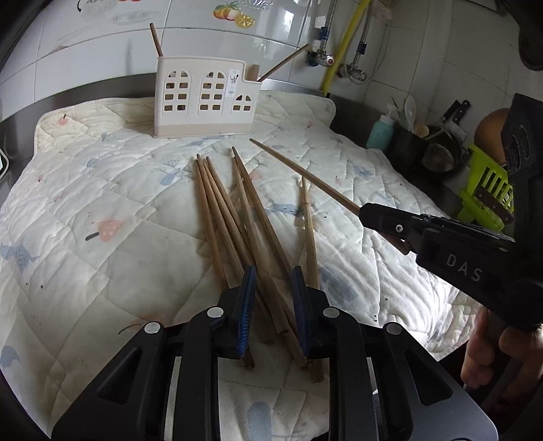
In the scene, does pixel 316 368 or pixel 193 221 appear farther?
pixel 193 221

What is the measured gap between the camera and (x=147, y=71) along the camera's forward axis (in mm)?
296

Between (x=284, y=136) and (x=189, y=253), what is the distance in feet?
1.14

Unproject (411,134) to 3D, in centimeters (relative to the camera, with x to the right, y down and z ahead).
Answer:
(36.9, -22.9, 43.8)

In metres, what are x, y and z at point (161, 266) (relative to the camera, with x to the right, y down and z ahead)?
(-0.080, 0.033, 0.132)

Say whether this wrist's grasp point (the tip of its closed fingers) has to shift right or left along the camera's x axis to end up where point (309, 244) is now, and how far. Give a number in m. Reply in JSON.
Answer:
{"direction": "right", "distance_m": 0.031}

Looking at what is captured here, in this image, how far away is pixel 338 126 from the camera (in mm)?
619

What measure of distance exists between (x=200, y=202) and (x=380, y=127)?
0.55 meters

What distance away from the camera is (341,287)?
15.2cm

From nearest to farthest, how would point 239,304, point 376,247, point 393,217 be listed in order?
point 239,304
point 393,217
point 376,247

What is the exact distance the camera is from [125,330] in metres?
0.09

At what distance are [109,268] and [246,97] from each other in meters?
0.34

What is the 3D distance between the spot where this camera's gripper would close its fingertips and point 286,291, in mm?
21

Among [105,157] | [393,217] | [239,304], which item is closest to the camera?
[239,304]

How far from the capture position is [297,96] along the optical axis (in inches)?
18.75

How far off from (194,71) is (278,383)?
1.261 ft

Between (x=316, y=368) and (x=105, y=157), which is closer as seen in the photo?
(x=316, y=368)

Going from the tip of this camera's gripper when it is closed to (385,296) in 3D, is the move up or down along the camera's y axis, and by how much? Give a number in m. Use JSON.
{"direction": "down", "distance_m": 0.030}

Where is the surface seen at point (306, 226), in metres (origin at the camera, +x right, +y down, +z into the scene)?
(0.031, 0.007, 0.198)

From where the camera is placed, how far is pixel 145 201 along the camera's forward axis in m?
0.18

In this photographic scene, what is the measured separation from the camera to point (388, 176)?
37.8 cm

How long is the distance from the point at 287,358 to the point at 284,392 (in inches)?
0.90

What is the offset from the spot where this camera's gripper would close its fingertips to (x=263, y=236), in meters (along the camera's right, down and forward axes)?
(-0.009, -0.020, 0.048)

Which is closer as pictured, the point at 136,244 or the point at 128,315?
the point at 128,315

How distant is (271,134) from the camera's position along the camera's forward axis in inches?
16.07

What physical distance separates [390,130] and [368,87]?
230mm

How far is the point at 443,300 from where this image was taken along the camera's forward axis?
0.16 meters
